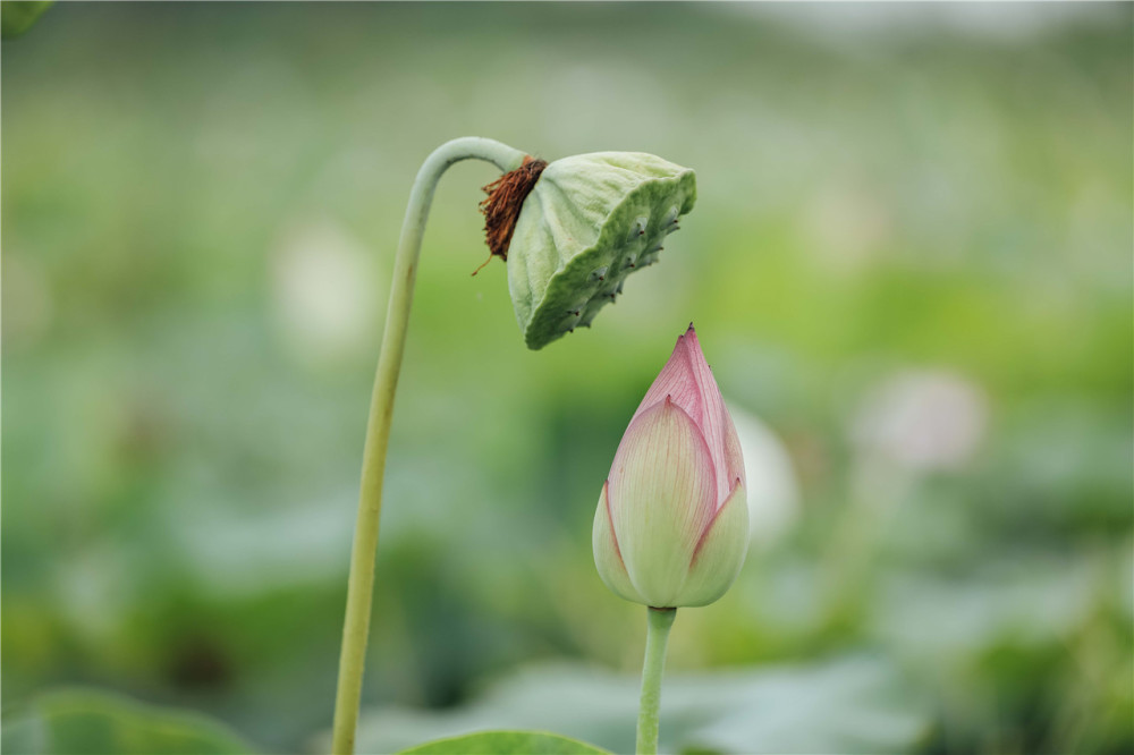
The lotus seed pod: more than 100 centimeters from the lens or not? Reply YES or NO.
NO

How far does point (508, 192) lie from the point of view of this shot (cm)? Reply in plain English.
Estimated at 61 centimeters.

So how far away from us is the lotus flower bud @ (675, 493) in this picture (cm)? Reply in plain English.
59 centimeters from the camera.

The dried brown stamen is less than 30 centimeters from camera, true? Reply YES or NO.
NO

camera to point (632, 181) distance pls
Report lengths in cm. Reply in plain English.
Approximately 57 centimeters.

Please tell me the depth of point (617, 251) as seen from the camera. Report lengths in cm. Reply in plain English.
It's roughly 57 centimeters from the lens.

Camera-to-point (713, 430) range (cm)? Reply in plain English.
60 centimeters from the camera.

